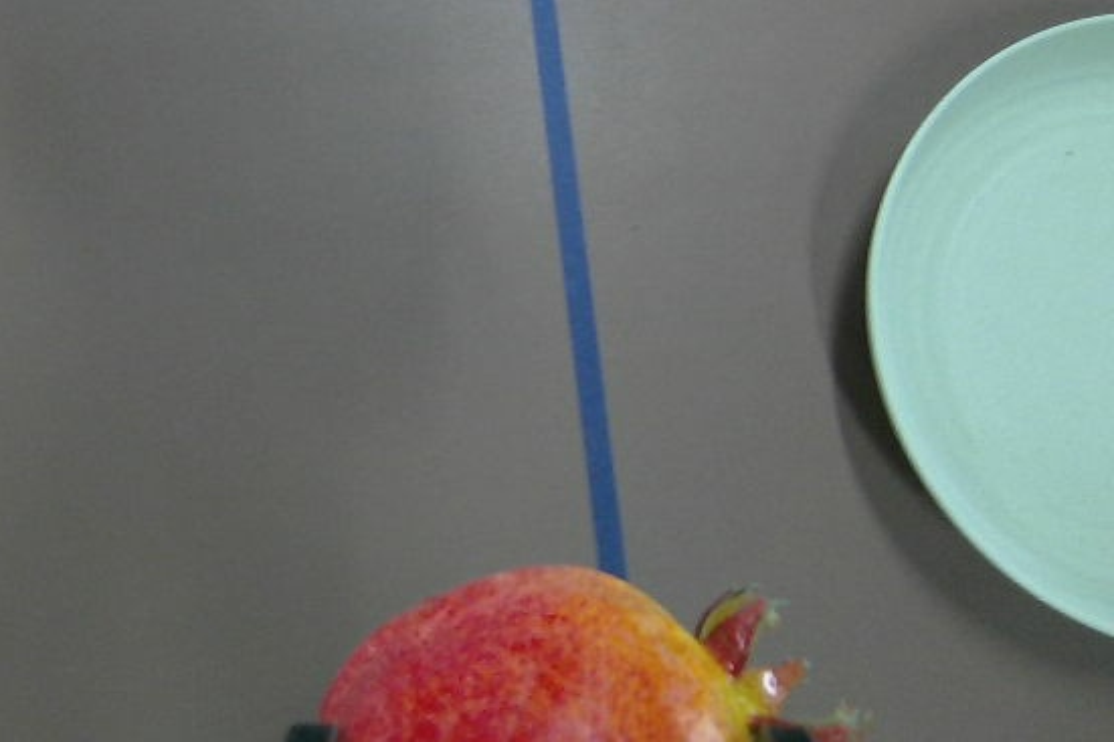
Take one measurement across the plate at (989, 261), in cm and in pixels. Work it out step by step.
True size ≈ 18.3 cm
Edges: (990, 61), (990, 559)
Size in pixels = 559 − 61 = 498 px
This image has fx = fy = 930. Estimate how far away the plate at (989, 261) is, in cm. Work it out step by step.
Distance = focal length × true size ÷ size in pixels = 930 × 18.3 ÷ 498 = 34.2 cm
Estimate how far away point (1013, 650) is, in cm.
34.2
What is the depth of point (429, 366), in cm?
35.6
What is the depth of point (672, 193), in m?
0.370
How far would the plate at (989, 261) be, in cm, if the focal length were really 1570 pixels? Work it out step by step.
Distance = focal length × true size ÷ size in pixels = 1570 × 18.3 ÷ 498 = 57.7 cm
